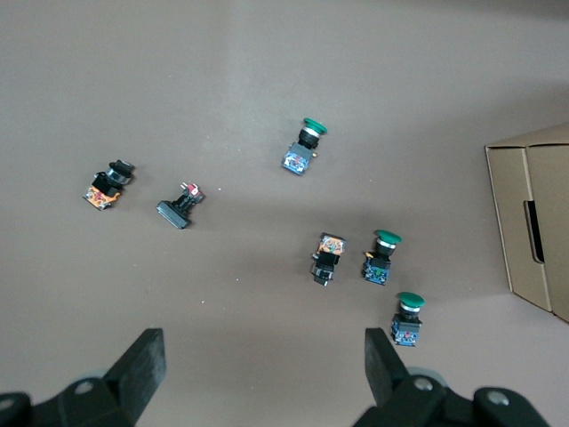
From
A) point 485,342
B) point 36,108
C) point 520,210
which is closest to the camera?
point 520,210

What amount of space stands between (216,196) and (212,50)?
212 mm

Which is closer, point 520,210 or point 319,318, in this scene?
point 520,210

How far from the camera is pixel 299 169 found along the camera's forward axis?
498 mm

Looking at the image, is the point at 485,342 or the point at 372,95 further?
the point at 485,342

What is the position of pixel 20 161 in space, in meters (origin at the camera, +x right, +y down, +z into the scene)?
(-0.402, -0.081, 0.515)

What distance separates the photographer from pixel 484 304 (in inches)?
21.97

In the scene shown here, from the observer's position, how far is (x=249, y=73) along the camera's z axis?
0.500m

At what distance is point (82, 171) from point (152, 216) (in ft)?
0.409

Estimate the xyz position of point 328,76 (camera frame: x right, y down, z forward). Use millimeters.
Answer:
(61, -202, 503)

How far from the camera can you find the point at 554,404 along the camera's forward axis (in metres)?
0.587

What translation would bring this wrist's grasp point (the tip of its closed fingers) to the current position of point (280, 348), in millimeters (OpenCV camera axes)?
(0, 160, 402)

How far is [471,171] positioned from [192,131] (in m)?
0.429

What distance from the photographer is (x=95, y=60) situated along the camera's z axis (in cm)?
49.5

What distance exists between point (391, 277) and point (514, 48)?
0.386 metres

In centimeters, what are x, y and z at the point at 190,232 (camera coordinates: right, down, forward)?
(-14.9, 2.8, 53.4)

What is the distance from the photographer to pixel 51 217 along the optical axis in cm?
52.8

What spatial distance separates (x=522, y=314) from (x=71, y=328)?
0.740 m

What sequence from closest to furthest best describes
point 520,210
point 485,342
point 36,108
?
point 520,210 → point 36,108 → point 485,342

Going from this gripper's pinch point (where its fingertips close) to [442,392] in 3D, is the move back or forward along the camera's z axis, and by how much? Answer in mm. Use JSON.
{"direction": "back", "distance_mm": 62}

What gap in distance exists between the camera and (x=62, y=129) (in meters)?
0.509

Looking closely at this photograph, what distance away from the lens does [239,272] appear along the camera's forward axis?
545mm

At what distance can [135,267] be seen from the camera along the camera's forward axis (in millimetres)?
542

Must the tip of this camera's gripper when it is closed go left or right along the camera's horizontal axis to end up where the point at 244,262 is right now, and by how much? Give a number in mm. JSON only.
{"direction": "left", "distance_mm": 55}

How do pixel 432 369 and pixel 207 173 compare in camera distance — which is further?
pixel 432 369

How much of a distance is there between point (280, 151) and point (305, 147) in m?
0.042

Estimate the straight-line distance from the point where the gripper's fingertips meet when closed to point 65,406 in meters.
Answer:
0.085
